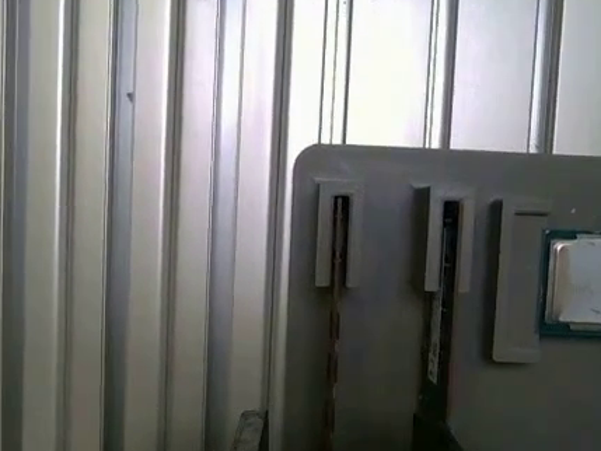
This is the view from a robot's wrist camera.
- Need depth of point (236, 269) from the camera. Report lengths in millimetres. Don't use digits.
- two hundred eight millimetres
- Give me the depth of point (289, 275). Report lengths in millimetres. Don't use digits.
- two hundred four millimetres
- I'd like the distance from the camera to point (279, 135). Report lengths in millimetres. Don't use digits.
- two hundred eight millimetres
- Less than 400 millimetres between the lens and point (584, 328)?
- yes
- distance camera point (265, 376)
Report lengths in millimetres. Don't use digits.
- two hundred nine millimetres
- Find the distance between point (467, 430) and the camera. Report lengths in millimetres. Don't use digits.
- two hundred two millimetres
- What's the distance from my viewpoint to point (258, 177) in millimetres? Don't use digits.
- two hundred eight millimetres
